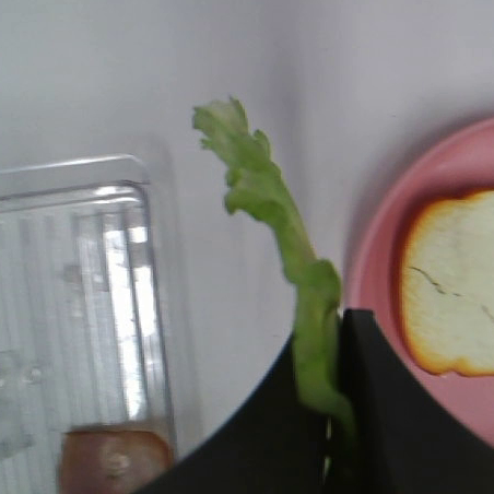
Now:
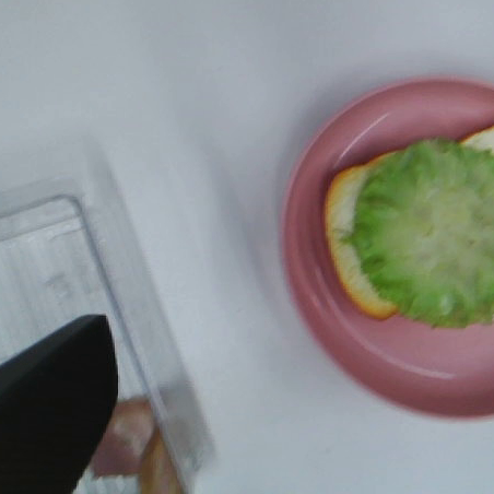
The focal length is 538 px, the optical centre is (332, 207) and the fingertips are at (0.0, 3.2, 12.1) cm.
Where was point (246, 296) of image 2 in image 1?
[290, 320]
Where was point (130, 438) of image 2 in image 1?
[122, 473]
